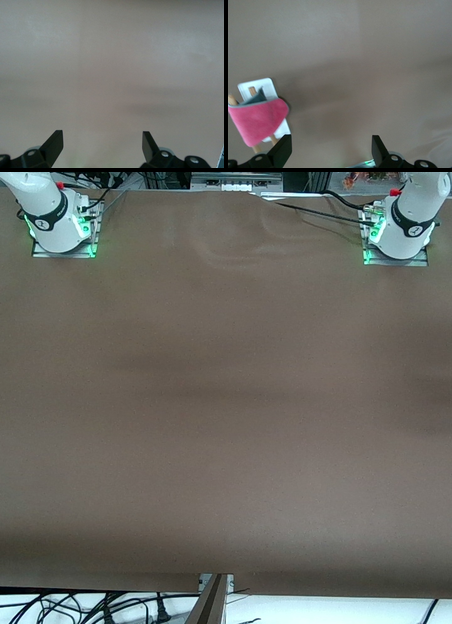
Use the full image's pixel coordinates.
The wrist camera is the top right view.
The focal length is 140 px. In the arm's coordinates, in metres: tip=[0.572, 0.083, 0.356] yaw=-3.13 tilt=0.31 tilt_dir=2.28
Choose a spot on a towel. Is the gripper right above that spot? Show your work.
Towel: pixel (257, 121)
Going straight down, the gripper lands at: (318, 71)
Offset right in the image ≈ -0.188 m
Offset up in the image ≈ -0.108 m
Image right, in the arm's axes = (cos(yaw), sin(yaw)) = (cos(-3.13), sin(-3.13)) = (-1.000, -0.012)
Image up, in the arm's axes = (-sin(yaw), cos(yaw)) = (0.012, -1.000)
Move = offset right · image right + offset up · image up = -0.188 · (-1.000, -0.012) + (-0.108) · (0.012, -1.000) = (0.187, 0.110) m
New position = tip + move = (0.572, 0.083) + (0.187, 0.110) = (0.759, 0.193) m
Length of the move = √(0.187² + 0.110²) = 0.217 m
Lined up (within 0.02 m)? 0.217 ≥ 0.02, so no
